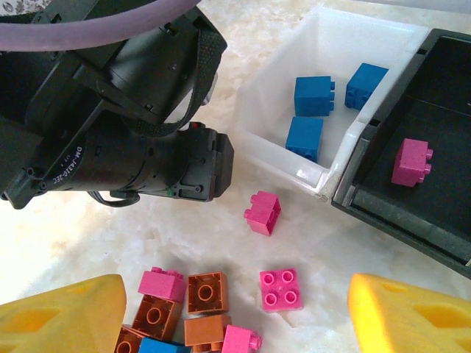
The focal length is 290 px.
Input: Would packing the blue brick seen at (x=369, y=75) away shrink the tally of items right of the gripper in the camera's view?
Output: yes
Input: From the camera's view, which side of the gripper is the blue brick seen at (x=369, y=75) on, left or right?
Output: right
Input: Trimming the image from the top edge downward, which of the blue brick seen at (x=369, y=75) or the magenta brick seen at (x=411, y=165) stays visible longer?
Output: the magenta brick
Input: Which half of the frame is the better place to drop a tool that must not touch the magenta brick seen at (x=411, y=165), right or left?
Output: left
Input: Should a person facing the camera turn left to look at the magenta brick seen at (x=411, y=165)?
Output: yes
